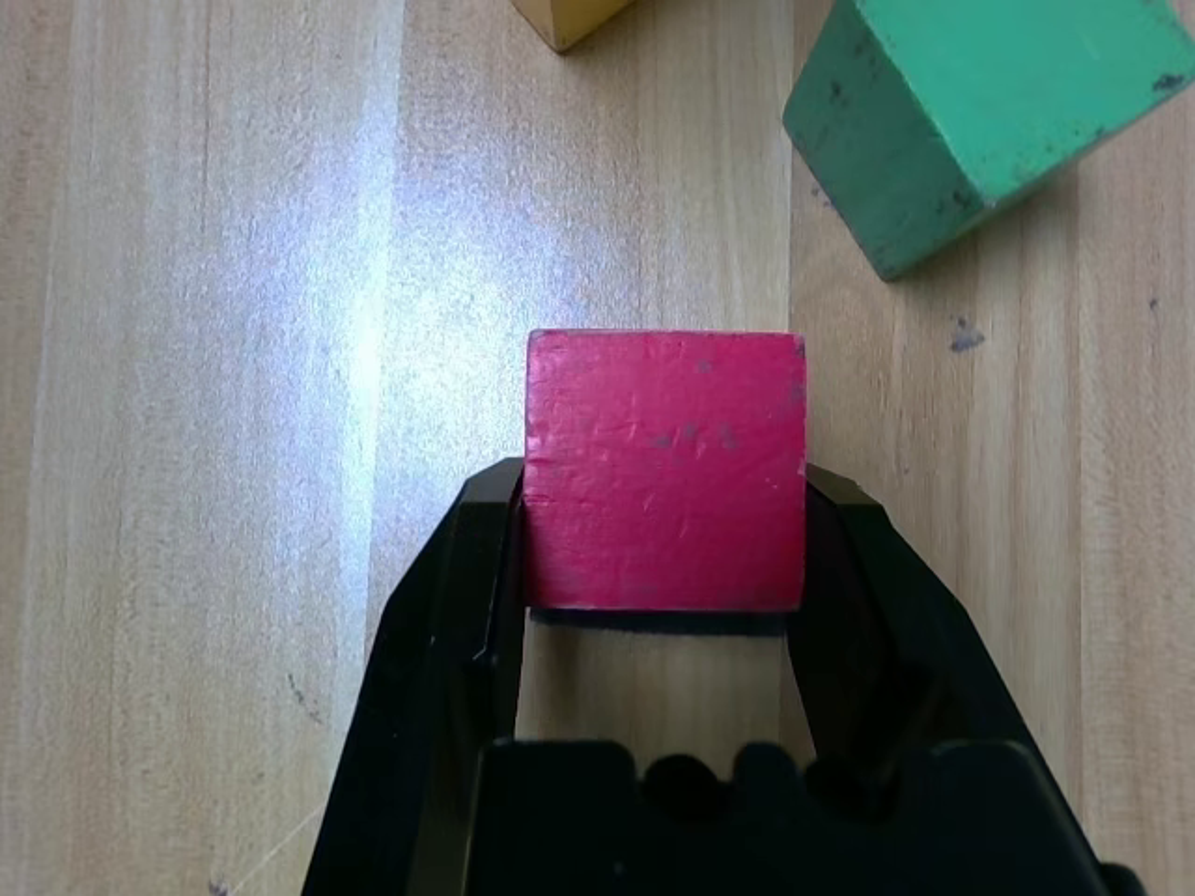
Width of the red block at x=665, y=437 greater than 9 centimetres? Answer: Nope.
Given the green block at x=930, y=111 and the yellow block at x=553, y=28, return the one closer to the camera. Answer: The nearer one is the green block.
